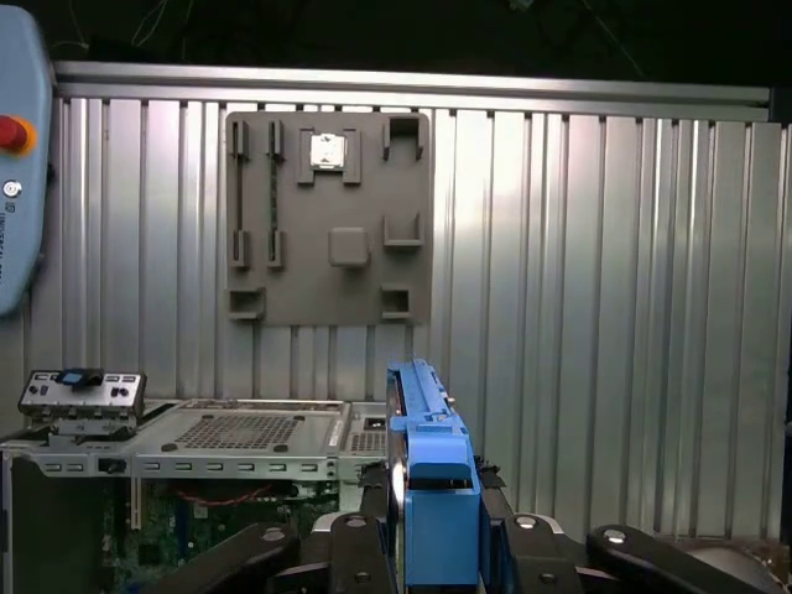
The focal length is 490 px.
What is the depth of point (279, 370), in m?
0.508
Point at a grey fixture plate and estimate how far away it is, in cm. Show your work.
Location: (328, 217)
Edge pixels: (329, 113), (329, 324)
Apparent span = 324 − 113 = 211 px
Physical span ≈ 21.4 cm
Distance from the camera = focal length × physical span ÷ apparent span = 490 × 21.4 ÷ 211 = 49.7 cm
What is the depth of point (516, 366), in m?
0.514
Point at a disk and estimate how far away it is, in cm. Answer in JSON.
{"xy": [420, 415], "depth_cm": 16.9}
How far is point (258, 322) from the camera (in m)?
0.503
